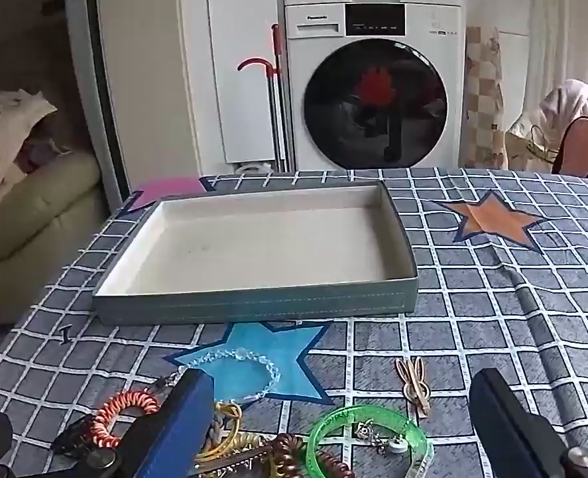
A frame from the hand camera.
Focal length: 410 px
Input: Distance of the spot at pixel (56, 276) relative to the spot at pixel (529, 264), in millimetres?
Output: It comes to 547 millimetres.
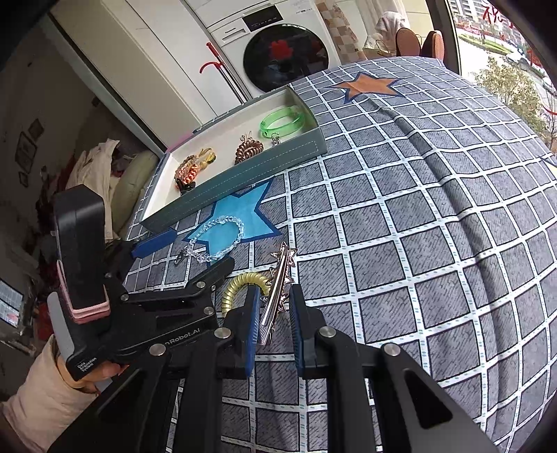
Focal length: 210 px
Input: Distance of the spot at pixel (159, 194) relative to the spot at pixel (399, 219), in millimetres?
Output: It comes to 372 millimetres.
